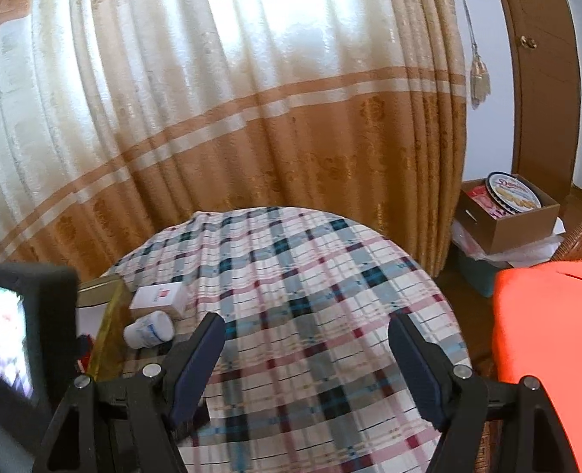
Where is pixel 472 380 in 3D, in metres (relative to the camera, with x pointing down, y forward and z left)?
(0.045, 0.059, -0.056)

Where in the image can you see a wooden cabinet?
(540, 78)

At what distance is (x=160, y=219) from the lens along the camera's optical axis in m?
0.641

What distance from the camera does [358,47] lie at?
21.52 inches

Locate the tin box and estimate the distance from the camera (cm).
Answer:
(106, 294), 33.0 cm

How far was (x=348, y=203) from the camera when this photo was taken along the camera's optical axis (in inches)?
29.70

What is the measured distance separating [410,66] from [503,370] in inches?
25.83

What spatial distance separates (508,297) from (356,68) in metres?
0.631

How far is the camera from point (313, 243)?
33.3 cm

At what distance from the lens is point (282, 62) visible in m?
0.541

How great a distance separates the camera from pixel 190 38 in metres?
0.414

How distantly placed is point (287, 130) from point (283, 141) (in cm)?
2.7

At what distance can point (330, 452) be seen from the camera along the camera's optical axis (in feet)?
0.444

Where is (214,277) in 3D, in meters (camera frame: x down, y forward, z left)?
(0.054, 0.338, 0.101)

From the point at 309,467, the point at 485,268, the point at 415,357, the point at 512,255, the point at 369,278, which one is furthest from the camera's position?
the point at 485,268

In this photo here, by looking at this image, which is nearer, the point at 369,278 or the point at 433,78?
the point at 369,278

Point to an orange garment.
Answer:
(562, 359)

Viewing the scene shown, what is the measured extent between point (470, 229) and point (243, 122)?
79.2 cm

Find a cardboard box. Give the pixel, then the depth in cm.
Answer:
(511, 220), 60.7 cm

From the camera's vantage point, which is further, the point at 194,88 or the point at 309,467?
the point at 194,88

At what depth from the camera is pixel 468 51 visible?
594 millimetres
